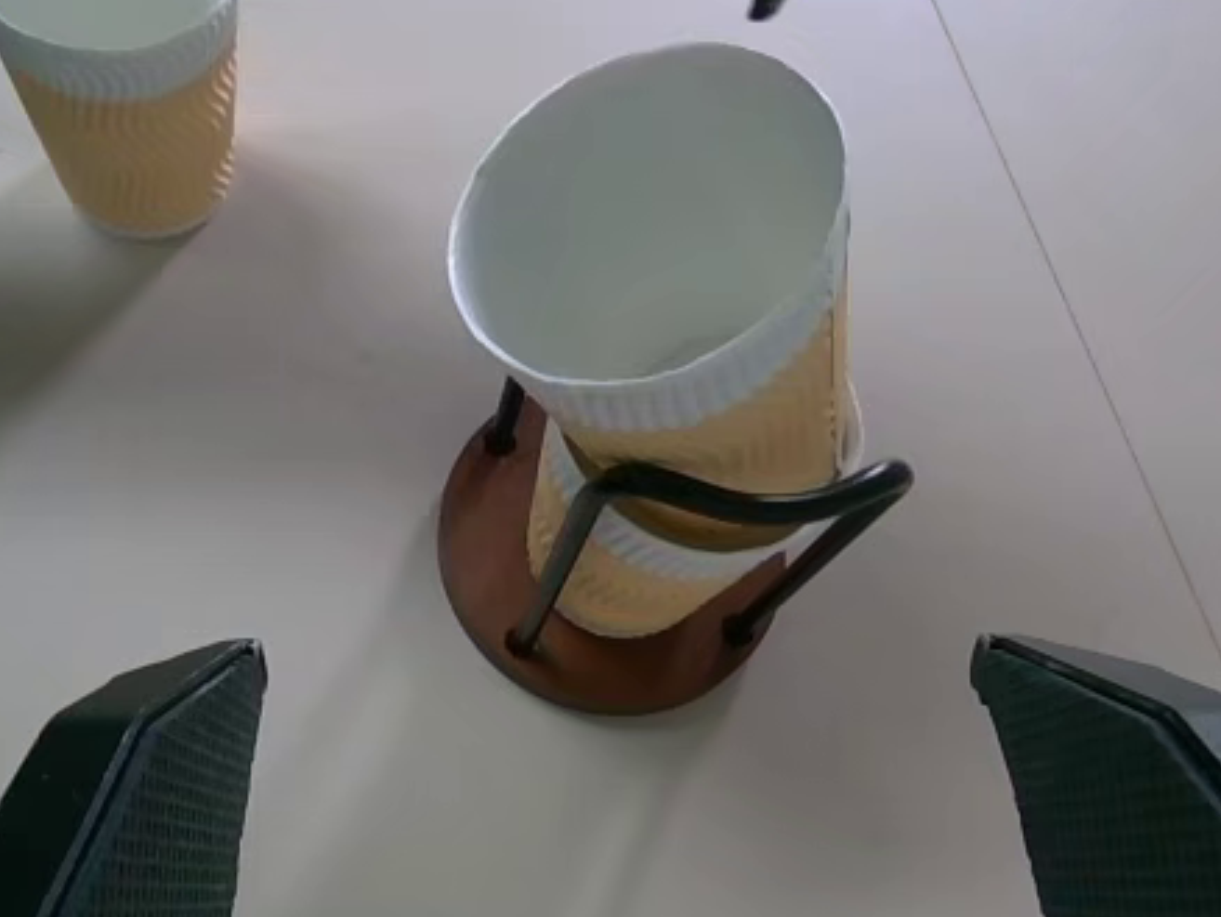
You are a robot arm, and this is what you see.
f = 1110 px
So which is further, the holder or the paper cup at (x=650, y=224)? the holder
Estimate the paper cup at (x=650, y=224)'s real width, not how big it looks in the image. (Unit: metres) 0.074 meters
